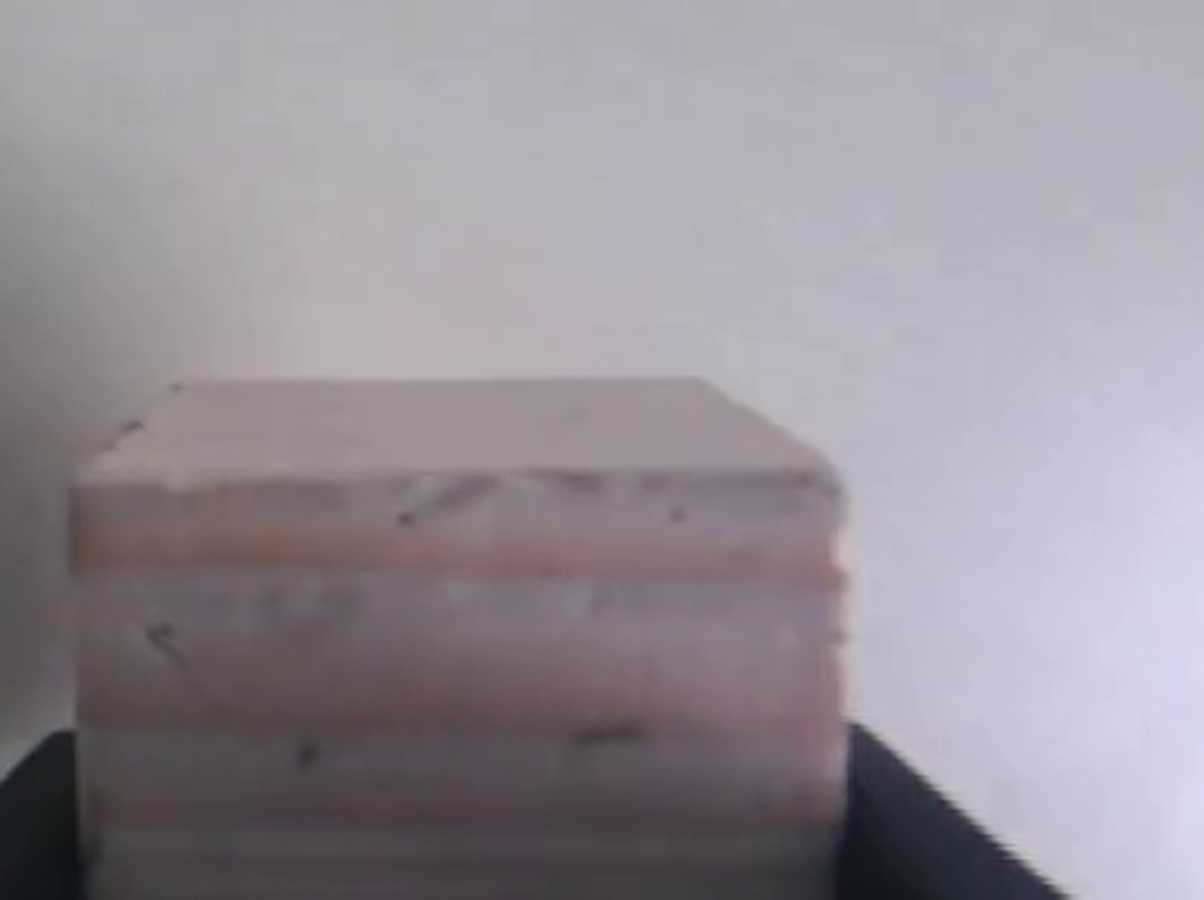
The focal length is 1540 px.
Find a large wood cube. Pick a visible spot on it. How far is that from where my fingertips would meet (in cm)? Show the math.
Where the fingertips would meet: pixel (456, 848), depth: about 12.0 cm
Large wood cube: pixel (464, 710), depth: about 9.1 cm
Ahead = object depth - fingertip depth = 9.1 - 12.0 = -2.9 cm
Right of the fingertips: about 0.0 cm
Down from the fingertips: about -1.6 cm
Distance = sqrt(ahead^2 + right^2 + down^2) = sqrt((-2.9)^2 + 0.0^2 + (-1.6)^2) = 3.3 cm
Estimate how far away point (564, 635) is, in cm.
9.1
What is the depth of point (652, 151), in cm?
18.0
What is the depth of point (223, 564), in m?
0.090
